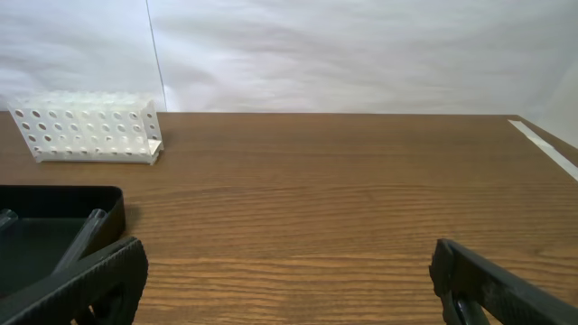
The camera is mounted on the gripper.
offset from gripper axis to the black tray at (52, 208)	Left by 27.3 cm, down by 13.0 cm
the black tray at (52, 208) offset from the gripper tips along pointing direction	19.4 cm
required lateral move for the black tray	Left
